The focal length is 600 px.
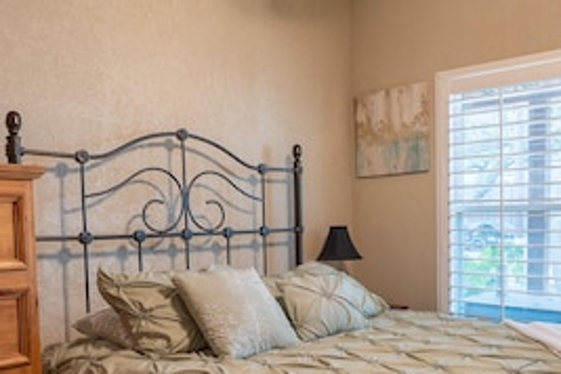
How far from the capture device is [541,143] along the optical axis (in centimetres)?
316

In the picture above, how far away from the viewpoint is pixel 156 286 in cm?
225

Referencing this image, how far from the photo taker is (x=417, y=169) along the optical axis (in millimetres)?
3650

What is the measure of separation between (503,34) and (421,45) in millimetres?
515

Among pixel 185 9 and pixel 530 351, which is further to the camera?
pixel 185 9

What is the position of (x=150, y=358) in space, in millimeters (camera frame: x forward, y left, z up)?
(2017, 441, -592)

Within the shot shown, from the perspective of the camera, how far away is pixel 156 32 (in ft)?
9.91

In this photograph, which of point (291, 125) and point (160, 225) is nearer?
point (160, 225)

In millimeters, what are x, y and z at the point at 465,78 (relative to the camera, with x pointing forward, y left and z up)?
(3456, -1072, 607)

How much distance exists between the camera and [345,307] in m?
2.57

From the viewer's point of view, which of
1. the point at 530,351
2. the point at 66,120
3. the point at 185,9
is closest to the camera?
the point at 530,351

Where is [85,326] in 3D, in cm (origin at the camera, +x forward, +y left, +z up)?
(237, 77, -56)

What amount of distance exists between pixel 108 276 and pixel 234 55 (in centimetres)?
156

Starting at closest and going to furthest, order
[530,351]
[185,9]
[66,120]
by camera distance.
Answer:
[530,351], [66,120], [185,9]

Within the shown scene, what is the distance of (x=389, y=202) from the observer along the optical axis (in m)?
3.79

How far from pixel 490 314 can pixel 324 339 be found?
54.4 inches

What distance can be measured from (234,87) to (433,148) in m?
1.23

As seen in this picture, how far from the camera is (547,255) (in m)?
3.10

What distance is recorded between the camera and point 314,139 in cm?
377

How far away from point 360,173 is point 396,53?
782 millimetres

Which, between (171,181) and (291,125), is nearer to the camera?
(171,181)

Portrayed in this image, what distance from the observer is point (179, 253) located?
120 inches

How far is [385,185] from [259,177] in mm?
886
